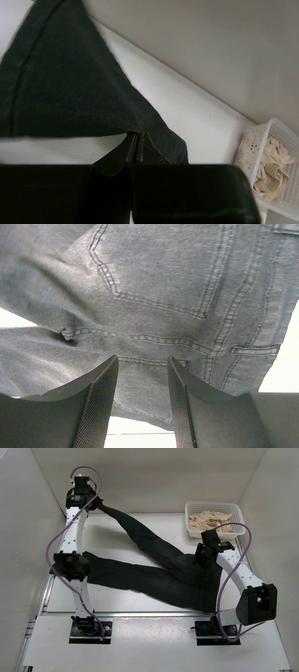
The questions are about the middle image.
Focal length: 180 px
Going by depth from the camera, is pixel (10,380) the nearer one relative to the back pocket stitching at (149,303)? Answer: Nope.
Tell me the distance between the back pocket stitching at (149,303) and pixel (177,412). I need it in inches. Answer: Approx. 6.4in.
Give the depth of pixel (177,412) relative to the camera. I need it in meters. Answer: Approx. 0.097m.
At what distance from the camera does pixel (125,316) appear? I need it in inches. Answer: Approx. 9.8in.
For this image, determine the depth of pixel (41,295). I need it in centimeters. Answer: Approx. 25.7cm.
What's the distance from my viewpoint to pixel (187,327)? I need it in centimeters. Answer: Approx. 24.1cm.
